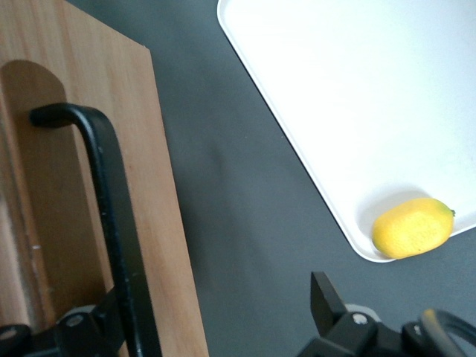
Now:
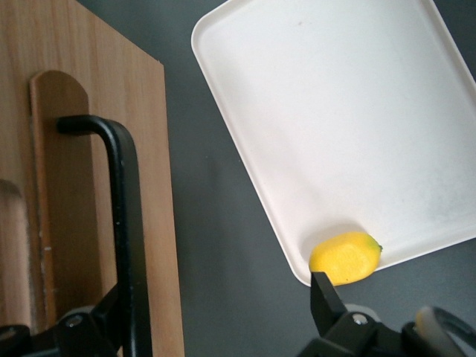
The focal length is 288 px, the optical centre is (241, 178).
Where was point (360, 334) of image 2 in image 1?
on the gripper
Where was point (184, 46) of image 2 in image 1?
[210, 22]
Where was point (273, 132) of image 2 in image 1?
[317, 101]
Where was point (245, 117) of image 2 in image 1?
[284, 88]
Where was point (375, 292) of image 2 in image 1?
[446, 261]
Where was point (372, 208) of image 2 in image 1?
[437, 171]
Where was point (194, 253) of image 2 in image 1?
[243, 239]
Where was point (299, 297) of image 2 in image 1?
[361, 274]
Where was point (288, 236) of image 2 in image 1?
[344, 211]
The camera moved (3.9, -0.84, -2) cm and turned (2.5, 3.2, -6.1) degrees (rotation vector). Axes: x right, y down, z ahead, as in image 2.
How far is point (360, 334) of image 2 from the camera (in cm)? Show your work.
Match in image 1: it moves with the camera, so can't triangulate
Estimated depth ≈ 8.8 cm
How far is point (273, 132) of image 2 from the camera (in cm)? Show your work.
Match in image 1: (317, 101)
Lens distortion: small
Corrected for the turn = (317, 101) rotated by (-2.5, -3.2, 6.1) degrees = (306, 123)
Shift in x = 306 - 273 = 33 px
Pixels from centre = 306 - 241 = 65 px
Depth = (focal length × move right - pixels from centre × move ahead) / shift = (288 × 3.9 - 65 × (-2)) / 33 = (1123.2 - (-130)) / 33 = 1253.2 / 33 = 38.0 cm
